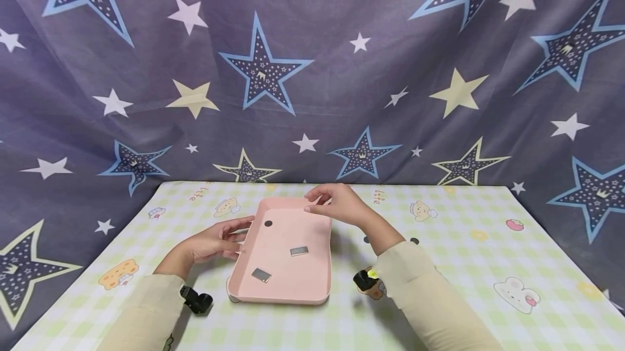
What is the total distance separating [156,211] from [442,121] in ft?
2.530

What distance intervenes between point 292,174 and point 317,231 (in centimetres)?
20.4

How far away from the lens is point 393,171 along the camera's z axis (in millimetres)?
669

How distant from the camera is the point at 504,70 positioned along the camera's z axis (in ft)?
1.502

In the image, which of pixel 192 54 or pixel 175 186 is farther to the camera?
pixel 175 186

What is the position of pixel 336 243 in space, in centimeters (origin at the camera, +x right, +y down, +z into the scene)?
(3.8, 17.1, 53.9)

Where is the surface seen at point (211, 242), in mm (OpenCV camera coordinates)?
(-200, 138, 436)

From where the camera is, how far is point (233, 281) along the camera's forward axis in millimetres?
469

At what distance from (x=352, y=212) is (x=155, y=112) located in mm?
513

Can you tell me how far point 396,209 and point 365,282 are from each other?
299 millimetres

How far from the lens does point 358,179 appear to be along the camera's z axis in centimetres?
70.1

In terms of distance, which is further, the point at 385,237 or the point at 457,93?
the point at 457,93

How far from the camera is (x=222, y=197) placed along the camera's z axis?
2.210 feet

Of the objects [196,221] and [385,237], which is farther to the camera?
[196,221]

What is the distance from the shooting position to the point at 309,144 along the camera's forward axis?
22.78 inches

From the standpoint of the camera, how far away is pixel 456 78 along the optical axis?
511 millimetres

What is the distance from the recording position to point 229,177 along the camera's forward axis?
0.720 meters

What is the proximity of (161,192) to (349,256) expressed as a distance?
0.575 meters

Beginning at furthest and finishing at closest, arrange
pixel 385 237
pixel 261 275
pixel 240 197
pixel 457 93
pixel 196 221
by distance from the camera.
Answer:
1. pixel 240 197
2. pixel 196 221
3. pixel 457 93
4. pixel 261 275
5. pixel 385 237

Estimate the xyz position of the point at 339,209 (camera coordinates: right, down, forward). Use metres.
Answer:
(0.033, 0.064, 0.404)

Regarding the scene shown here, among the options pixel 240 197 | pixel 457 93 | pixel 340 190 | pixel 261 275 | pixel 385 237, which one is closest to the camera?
pixel 385 237

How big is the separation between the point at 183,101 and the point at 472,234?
0.749m

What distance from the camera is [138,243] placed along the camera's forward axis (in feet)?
1.795
